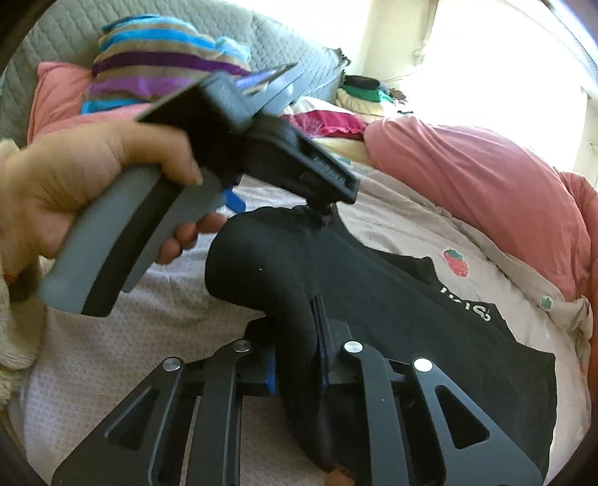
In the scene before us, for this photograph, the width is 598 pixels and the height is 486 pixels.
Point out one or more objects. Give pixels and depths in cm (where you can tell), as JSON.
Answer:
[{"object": "striped cloth", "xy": [161, 56]}, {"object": "black garment", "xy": [373, 299], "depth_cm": 18.5}]

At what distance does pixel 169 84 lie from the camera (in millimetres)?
402

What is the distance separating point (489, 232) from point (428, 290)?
0.979 feet

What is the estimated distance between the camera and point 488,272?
310 mm

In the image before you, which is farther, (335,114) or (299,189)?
(335,114)

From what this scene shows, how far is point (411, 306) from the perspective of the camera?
190 millimetres

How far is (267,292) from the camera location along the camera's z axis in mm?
89

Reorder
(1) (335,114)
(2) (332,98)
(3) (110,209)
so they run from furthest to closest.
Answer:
(2) (332,98)
(1) (335,114)
(3) (110,209)

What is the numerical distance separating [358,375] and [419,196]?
49.3cm

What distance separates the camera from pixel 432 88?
176.6cm

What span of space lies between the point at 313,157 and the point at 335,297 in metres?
0.105

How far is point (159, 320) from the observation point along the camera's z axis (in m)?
0.130

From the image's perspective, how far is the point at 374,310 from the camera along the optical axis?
17.7cm

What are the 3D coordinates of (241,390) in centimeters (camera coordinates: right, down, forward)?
(-1.9, 4.9, 6.5)

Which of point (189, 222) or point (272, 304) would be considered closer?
point (272, 304)

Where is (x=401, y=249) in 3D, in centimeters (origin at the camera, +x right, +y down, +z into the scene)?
(14.2, 0.6, 29.2)

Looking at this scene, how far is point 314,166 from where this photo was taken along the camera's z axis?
0.129 metres

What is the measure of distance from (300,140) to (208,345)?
13.9cm
